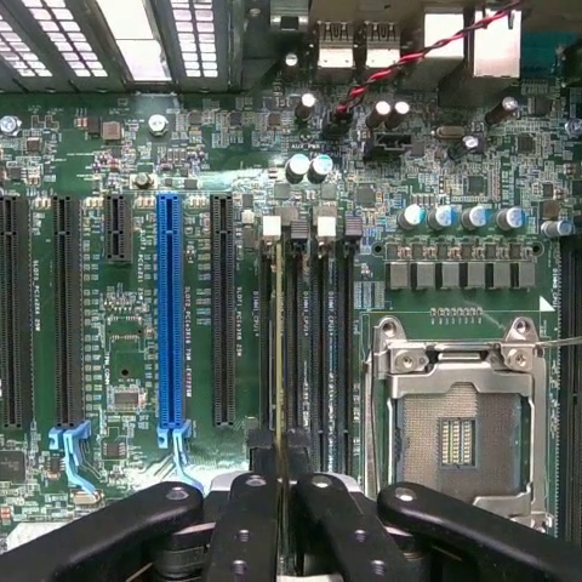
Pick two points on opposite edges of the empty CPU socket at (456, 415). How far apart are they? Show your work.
Real span: about 6.5 cm
Endpoints: (390, 415), (545, 417)
Span in the image = sqrt((545 - 390)^2 + (417 - 415)^2) = 155 px
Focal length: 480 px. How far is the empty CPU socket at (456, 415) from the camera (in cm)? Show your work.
Depth = focal length * real span / span in the image = 480 * 6.5 / 155 = 20.1 cm
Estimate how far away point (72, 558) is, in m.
0.077
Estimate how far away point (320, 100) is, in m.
0.190
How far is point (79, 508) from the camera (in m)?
0.192
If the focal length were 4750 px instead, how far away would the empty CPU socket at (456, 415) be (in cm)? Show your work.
Depth = focal length * real span / span in the image = 4750 * 6.5 / 155 = 199.2 cm
